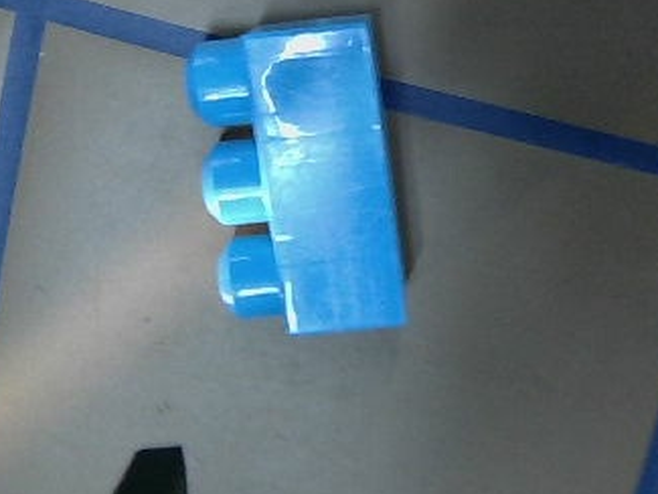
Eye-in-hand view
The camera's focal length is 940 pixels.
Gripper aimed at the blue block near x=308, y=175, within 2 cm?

No.

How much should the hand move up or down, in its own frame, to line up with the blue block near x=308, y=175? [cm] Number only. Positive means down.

-3

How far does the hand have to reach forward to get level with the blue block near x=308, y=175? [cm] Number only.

12

